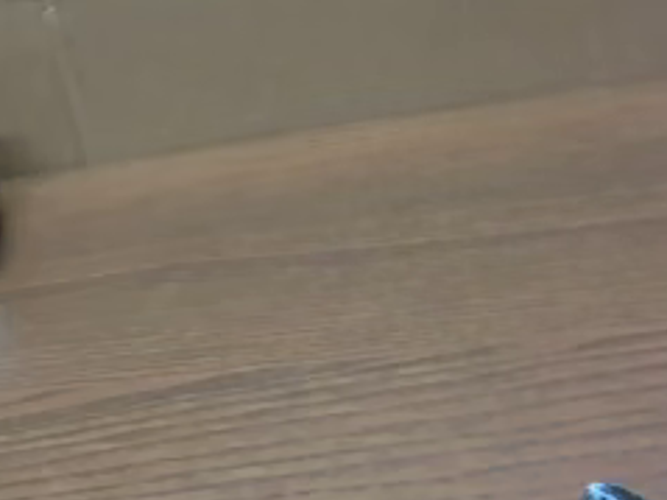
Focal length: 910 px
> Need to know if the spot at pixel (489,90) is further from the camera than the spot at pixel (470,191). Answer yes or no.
Yes.
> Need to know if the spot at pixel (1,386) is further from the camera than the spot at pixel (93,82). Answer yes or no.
No.
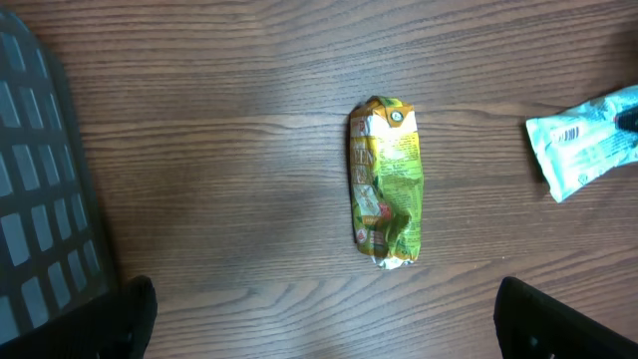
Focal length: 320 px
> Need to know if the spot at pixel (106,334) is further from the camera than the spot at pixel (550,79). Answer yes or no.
No.
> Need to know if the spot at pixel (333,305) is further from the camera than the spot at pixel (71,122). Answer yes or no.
Yes.
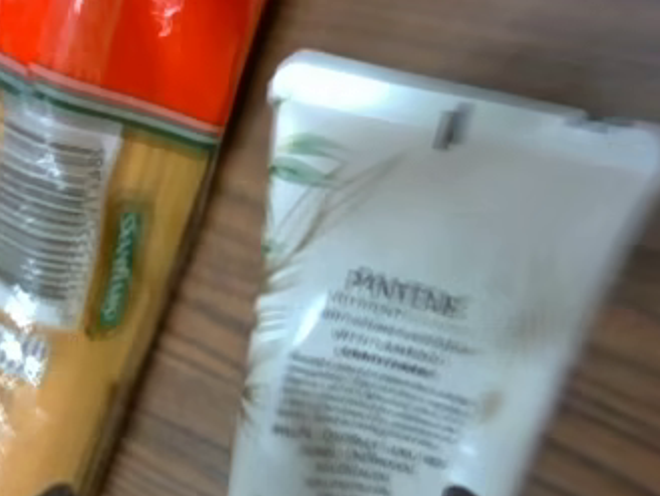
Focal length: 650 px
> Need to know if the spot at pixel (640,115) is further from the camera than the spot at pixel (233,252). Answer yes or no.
No.
